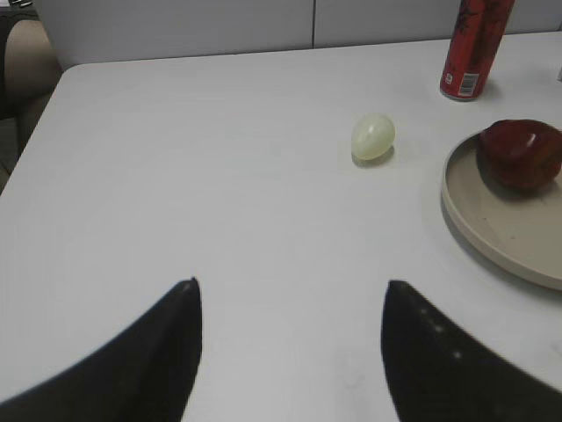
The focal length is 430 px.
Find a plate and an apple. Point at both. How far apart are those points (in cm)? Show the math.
Plate: pixel (492, 232), depth ≈ 39.2 cm
Apple: pixel (520, 154), depth ≈ 38.3 cm
Difference across the image ≈ 7.2 cm
Depth difference = 39.2 − 38.3 = 0.9 cm
Straight-line distance = √(difference across the image² + depth difference²) = √(7.2² + 0.9²) = 7.3 cm
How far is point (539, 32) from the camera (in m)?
0.678
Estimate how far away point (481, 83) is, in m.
0.533
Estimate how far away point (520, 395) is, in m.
0.069
